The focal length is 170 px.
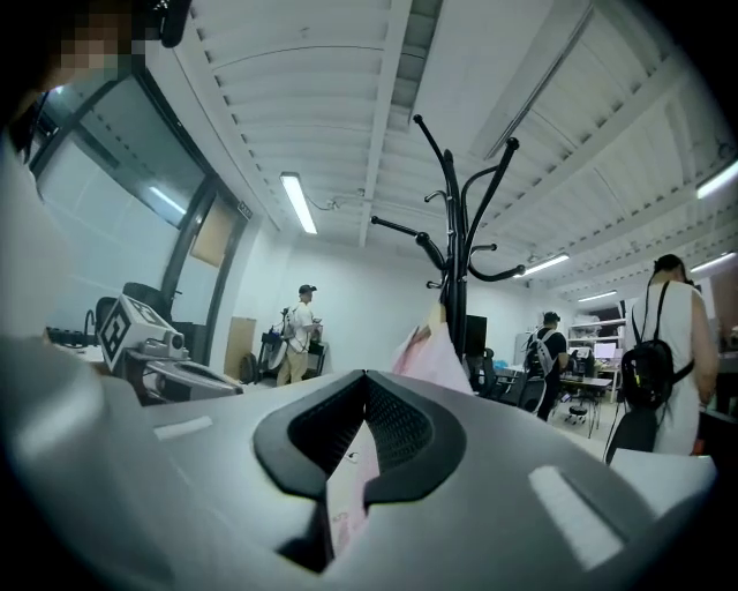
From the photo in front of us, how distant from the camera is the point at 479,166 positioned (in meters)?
1.36

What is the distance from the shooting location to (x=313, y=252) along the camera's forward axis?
321.1cm

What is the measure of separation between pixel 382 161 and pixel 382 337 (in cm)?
263.2

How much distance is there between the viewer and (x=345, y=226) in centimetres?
301.5

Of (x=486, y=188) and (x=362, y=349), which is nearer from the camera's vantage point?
(x=486, y=188)

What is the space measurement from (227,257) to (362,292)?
229.0 cm

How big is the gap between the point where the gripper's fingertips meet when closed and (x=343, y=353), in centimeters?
303.7

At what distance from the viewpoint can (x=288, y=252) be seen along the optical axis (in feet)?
10.04

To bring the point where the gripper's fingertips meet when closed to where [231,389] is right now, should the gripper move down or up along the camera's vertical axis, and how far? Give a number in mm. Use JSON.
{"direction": "down", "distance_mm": 36}

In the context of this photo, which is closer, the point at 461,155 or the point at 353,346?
the point at 461,155

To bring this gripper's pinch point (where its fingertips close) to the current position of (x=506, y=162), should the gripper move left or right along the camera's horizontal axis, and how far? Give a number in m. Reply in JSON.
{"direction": "right", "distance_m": 0.220}

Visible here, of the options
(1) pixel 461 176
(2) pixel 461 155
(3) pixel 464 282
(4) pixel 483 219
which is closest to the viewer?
(3) pixel 464 282

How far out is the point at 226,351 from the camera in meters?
2.03

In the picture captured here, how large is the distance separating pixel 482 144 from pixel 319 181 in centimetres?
185.6

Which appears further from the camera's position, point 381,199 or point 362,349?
point 362,349

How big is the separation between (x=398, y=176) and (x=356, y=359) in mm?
2812

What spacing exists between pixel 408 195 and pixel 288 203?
6.177 feet

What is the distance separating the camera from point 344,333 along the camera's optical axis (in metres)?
2.98

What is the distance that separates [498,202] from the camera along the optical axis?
1.72 meters

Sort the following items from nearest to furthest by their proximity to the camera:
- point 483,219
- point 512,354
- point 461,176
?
point 461,176 < point 483,219 < point 512,354

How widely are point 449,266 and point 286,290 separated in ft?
10.30

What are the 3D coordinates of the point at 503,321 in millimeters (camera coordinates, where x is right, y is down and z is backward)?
(3047, 721, -3282)

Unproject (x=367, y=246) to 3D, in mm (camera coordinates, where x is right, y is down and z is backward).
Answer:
(16, -832, -3349)

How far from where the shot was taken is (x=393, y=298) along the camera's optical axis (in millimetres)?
3191

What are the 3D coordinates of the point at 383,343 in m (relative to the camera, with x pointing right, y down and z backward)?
(0.300, 0.961, -3.010)

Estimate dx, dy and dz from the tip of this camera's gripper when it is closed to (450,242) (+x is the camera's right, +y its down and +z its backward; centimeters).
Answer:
(16.9, -14.2, -20.7)

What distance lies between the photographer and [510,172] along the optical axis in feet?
4.20
